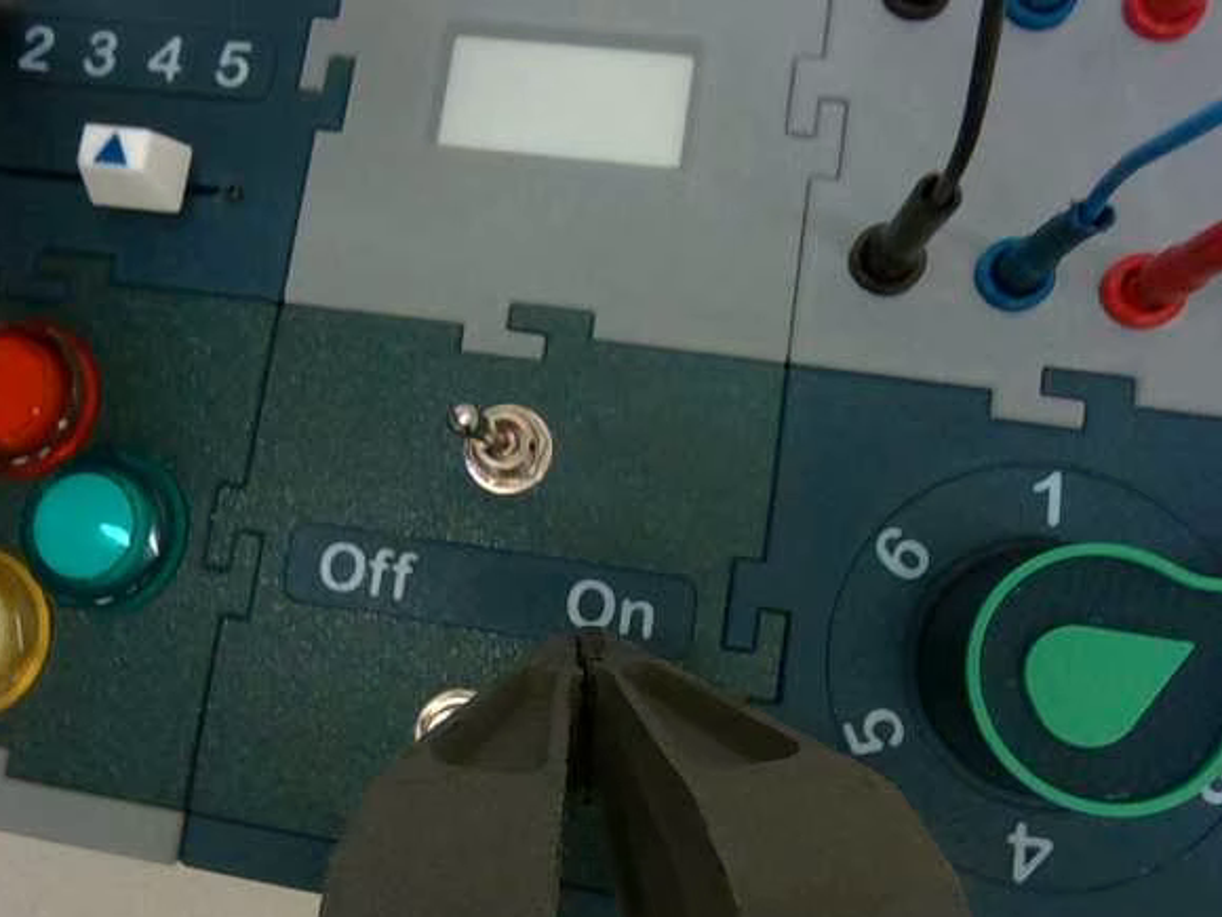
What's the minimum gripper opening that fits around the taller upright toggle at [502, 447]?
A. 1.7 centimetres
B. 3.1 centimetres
A
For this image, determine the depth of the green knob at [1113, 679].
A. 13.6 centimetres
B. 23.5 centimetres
A
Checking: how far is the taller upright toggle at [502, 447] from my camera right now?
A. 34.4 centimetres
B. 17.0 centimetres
B
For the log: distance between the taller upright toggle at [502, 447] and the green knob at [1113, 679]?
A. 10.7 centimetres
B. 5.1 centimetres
A
